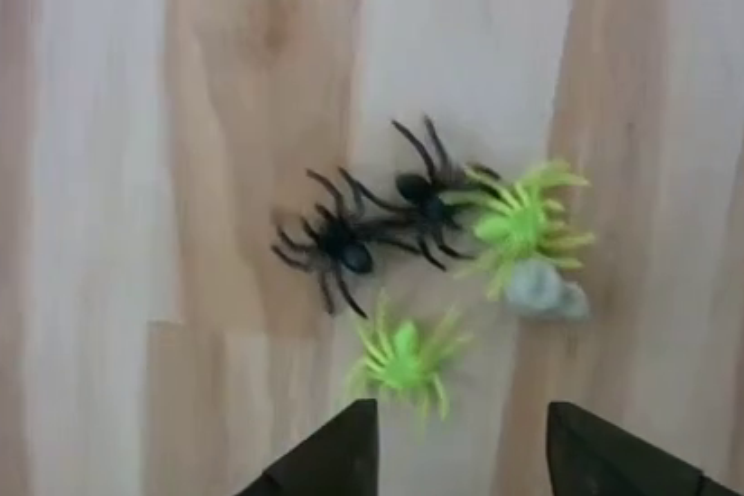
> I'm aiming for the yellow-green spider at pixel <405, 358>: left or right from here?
Left.
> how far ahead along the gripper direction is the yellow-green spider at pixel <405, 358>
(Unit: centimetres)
3.2 cm.
